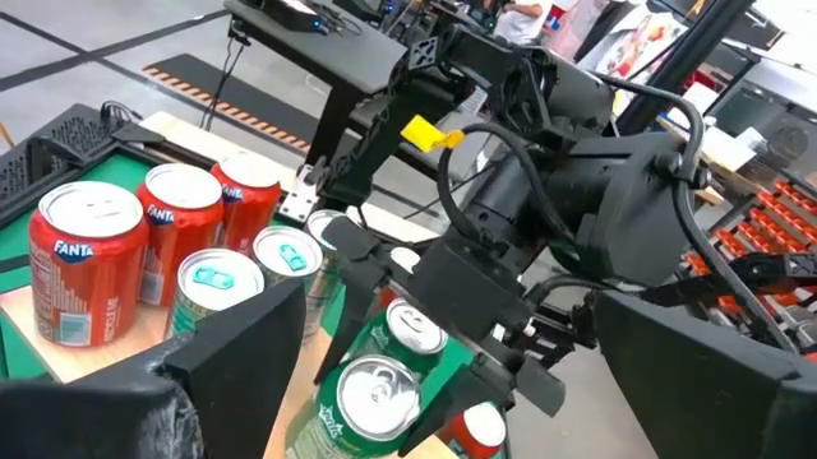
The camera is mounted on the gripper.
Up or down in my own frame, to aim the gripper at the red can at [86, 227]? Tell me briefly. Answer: Move the gripper down.
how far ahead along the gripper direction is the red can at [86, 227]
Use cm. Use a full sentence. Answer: Along the tool axis, the red can at [86, 227] sits beyond the tool tip by 14.9 centimeters.
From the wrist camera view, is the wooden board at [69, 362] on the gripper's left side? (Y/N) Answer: Y
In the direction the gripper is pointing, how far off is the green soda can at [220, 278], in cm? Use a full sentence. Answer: Moving straight along its axis, the tool tip reaches the level of the green soda can at [220, 278] after 14.1 centimeters.
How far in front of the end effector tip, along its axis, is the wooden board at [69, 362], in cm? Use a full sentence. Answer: Moving straight along its axis, the tool tip reaches the level of the wooden board at [69, 362] after 15.6 centimeters.
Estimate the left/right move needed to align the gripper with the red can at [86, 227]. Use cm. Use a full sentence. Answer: I need to move sideways to line up with the red can at [86, 227], and the move is 21.8 centimeters to the left.
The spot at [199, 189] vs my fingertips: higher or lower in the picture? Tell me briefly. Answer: The spot at [199, 189] is higher in the picture.
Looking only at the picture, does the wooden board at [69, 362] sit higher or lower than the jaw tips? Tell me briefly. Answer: In the picture, the wooden board at [69, 362] appears lower than the jaw tips.
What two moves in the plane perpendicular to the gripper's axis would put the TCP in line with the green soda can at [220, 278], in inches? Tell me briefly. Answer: You'd move 5.2 inches to the left and 2.4 inches down.
